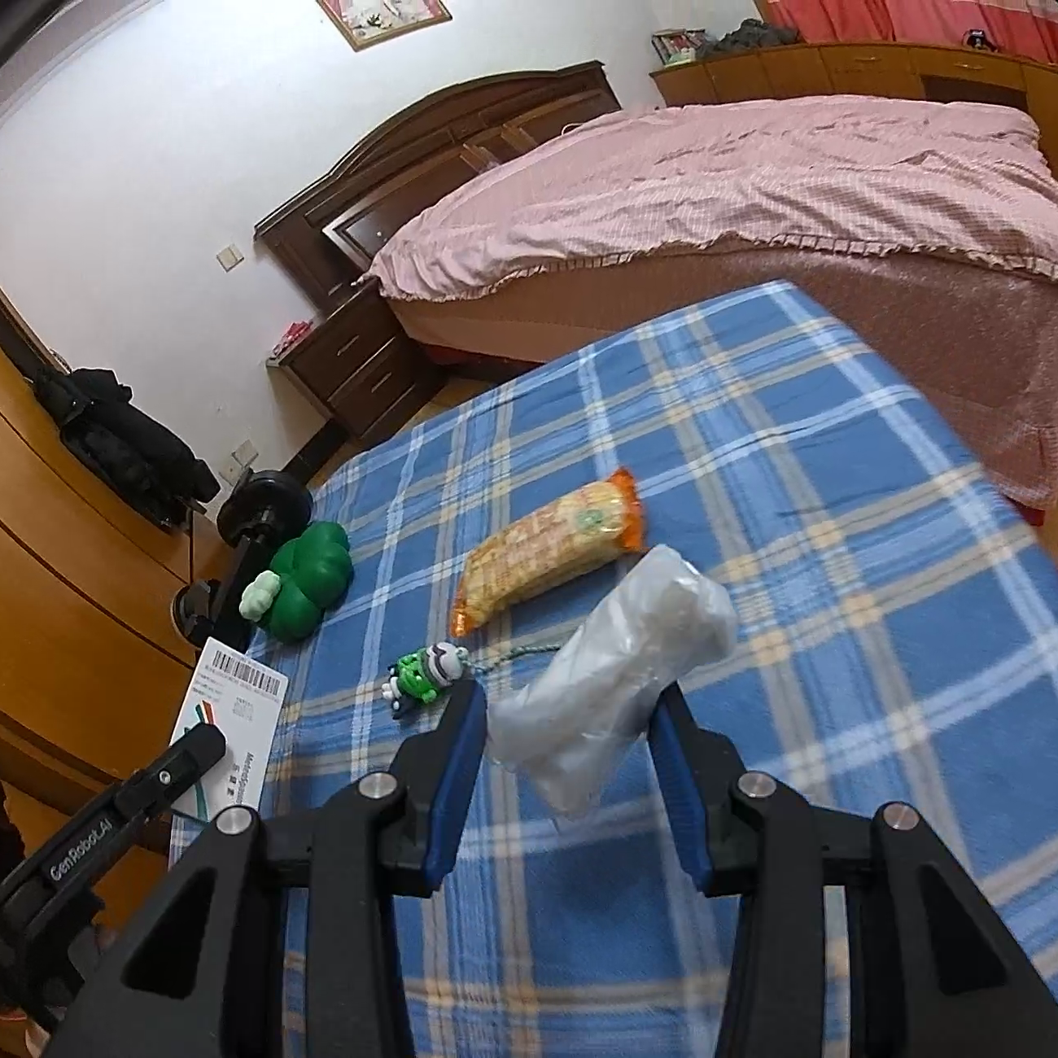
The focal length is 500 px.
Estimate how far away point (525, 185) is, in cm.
136.5
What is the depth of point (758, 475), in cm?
21.7
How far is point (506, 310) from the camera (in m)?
1.110
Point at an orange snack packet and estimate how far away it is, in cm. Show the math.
Pixel: (554, 546)
Endpoints: (456, 594), (641, 504)
Span in the image = sqrt((641 - 456)^2 + (594 - 504)^2) = 206 px
Physical span: about 9.8 cm
Depth = focal length * physical span / span in the image = 500 * 9.8 / 206 = 23.8 cm
